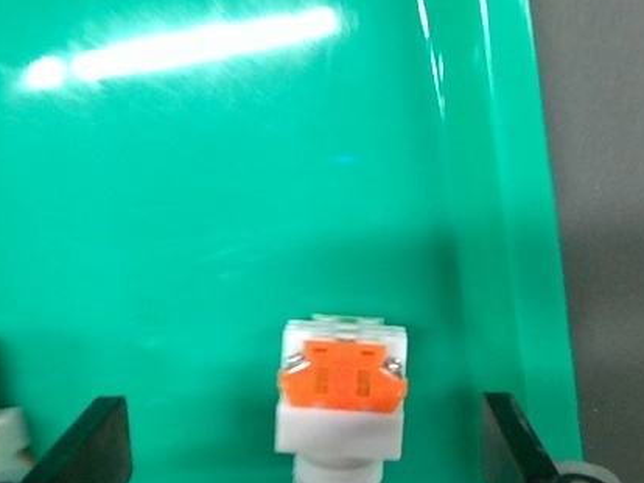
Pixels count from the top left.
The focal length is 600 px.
**Can you tell how far the button at x=343, y=394 is from the camera? Tell me briefly.**
Measured from the camera, the button at x=343, y=394 is 0.176 m away.

**How far off is the surface at x=13, y=454 from whoever took this picture? Tell me briefly.**
In this image, the depth of the surface at x=13, y=454 is roughly 0.208 m.

**Distance of the surface at x=386, y=128 from the lens? Tell me briefly.**
Relative to the camera, the surface at x=386, y=128 sits at a depth of 0.190 m.

